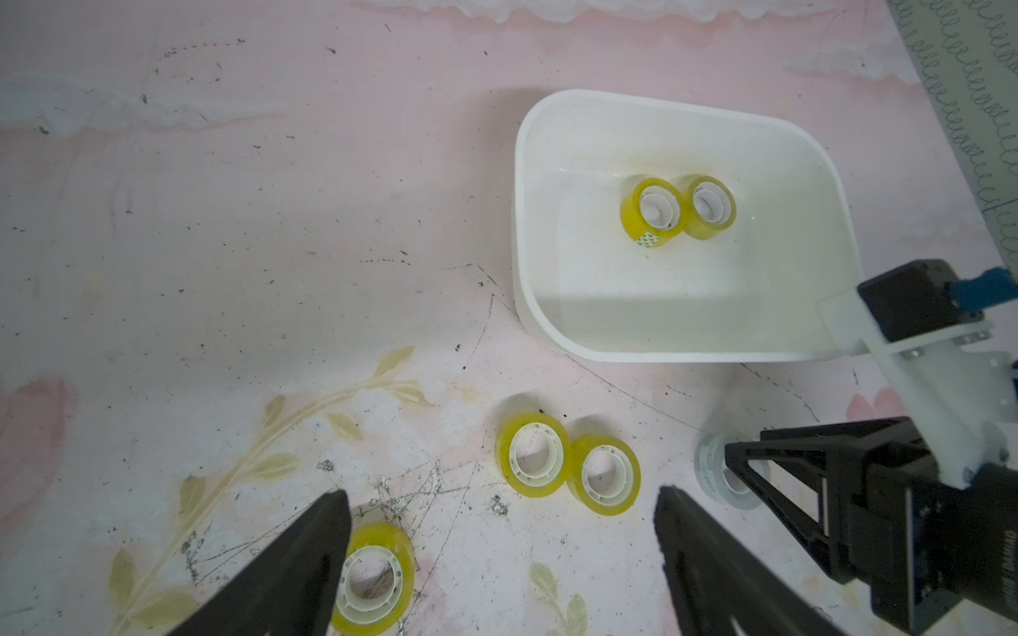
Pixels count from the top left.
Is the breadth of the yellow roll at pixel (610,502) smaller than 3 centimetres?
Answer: no
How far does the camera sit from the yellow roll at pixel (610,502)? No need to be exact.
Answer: approx. 23 centimetres
